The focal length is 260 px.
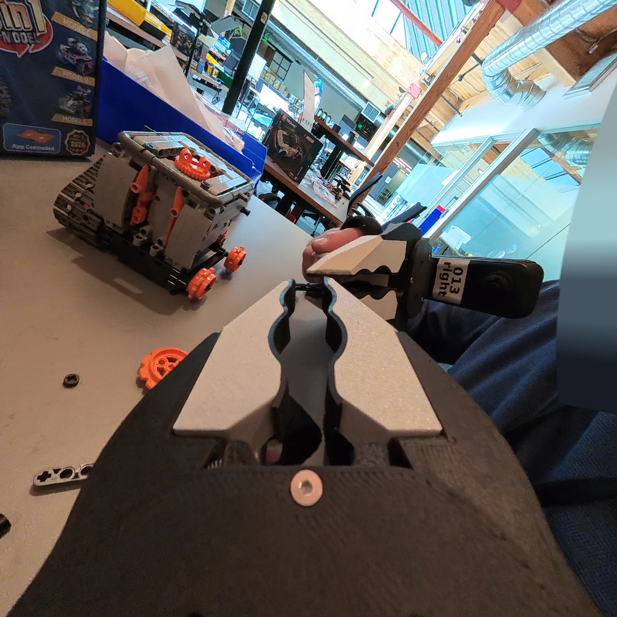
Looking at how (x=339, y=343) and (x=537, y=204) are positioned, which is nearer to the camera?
(x=339, y=343)

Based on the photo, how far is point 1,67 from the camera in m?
0.224

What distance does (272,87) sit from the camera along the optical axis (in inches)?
195.32

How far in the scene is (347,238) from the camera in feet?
0.681

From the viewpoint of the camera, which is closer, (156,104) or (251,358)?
(251,358)

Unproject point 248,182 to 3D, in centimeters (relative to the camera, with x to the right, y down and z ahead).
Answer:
(-6.3, -13.2, 27.2)

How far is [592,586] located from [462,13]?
598.1 centimetres

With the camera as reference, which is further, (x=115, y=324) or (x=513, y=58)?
(x=513, y=58)

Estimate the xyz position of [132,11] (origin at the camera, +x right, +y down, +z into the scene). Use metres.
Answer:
(-1.207, -2.040, 1.780)

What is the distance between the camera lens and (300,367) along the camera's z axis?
0.972 feet

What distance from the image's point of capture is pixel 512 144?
333.4 centimetres

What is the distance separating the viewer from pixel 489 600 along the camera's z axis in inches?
1.47

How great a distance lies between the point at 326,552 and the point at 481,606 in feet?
0.074

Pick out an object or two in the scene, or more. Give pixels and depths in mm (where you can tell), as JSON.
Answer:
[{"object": "kit box", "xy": [46, 77], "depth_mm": 255}, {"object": "black ring", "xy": [71, 381]}, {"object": "grey beam", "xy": [61, 474], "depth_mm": 132}, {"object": "orange gear wheel", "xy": [161, 366], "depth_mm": 194}]

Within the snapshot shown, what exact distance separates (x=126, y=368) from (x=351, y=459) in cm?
19.3

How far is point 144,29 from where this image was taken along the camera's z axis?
6.155 feet

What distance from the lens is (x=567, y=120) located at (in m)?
2.749

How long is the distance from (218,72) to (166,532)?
416.6 centimetres
